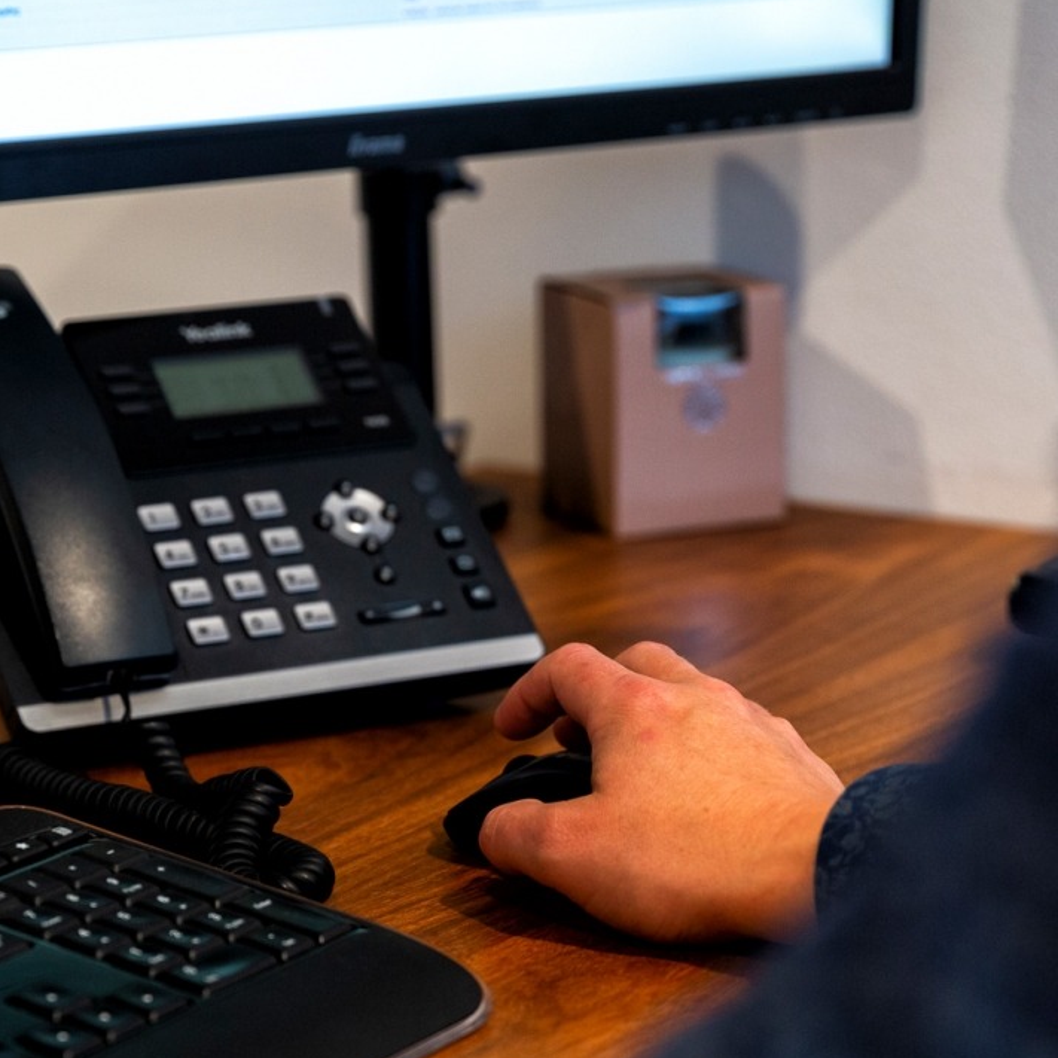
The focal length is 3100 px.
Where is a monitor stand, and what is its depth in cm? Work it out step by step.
Position in the image: (411, 280)
Endpoints: (390, 167), (491, 530)
Size in the image = sqrt((491 - 390)^2 + (530 - 167)^2) = 377 px
Real size: about 15.2 cm
Distance from the camera = focal length * real size / size in the image = 3100 * 15.2 / 377 = 125.0 cm
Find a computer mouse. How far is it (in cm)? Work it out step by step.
Position in the image: (518, 787)
Endpoints: (444, 829), (588, 756)
Size in the image = sqrt((588 - 444)^2 + (829 - 756)^2) = 161 px
Real size: about 4.7 cm
Distance from the camera = focal length * real size / size in the image = 3100 * 4.7 / 161 = 90.5 cm
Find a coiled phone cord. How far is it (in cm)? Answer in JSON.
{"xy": [170, 810], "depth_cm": 92.5}
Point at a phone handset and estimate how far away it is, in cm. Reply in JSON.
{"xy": [37, 470], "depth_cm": 100.3}
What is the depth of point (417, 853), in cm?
91.7
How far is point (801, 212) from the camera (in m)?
1.30
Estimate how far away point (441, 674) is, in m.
1.02
